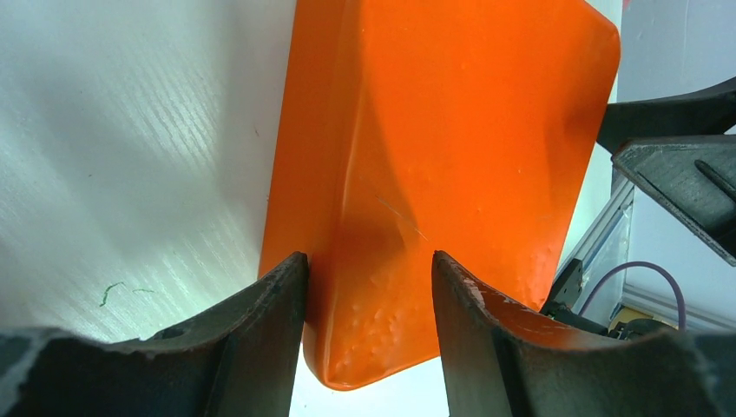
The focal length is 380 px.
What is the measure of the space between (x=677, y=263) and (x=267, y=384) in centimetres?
76.2

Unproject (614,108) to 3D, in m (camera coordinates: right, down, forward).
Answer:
(0.151, -0.064, 0.234)

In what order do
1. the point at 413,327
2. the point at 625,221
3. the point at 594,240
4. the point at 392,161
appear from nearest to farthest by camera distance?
the point at 392,161 → the point at 413,327 → the point at 594,240 → the point at 625,221

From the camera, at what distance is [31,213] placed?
12.2cm

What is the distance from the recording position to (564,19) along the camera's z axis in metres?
0.17

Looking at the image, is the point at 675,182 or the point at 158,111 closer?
the point at 158,111

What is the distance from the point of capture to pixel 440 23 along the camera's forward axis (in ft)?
0.43

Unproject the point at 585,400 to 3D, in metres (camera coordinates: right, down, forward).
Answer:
(0.027, 0.024, 0.048)

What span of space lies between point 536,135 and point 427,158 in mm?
77

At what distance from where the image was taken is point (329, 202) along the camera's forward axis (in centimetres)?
12.9

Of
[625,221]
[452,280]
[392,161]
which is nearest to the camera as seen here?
[452,280]

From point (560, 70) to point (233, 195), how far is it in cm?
16.8

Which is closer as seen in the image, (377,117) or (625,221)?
(377,117)

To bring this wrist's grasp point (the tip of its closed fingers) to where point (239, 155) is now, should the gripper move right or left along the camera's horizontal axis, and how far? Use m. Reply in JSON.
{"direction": "left", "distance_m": 0.057}

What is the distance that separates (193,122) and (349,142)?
6.9 cm

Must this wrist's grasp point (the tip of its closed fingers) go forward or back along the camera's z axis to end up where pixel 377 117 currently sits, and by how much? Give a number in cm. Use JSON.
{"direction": "back", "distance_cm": 2.3}

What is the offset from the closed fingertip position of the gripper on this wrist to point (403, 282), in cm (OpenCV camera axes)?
(1.4, 1.1, 0.5)

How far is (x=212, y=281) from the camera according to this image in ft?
0.56

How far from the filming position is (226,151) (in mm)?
159

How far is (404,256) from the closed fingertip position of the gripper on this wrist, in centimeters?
1.4

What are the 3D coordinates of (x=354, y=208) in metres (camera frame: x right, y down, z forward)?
(-0.007, 0.000, 0.130)

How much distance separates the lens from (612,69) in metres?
0.21

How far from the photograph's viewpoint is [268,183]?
17.5 cm

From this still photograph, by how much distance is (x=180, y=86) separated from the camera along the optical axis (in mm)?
141

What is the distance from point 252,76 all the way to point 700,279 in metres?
0.77

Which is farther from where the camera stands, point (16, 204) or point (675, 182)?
point (675, 182)

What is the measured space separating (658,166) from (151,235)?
232 mm
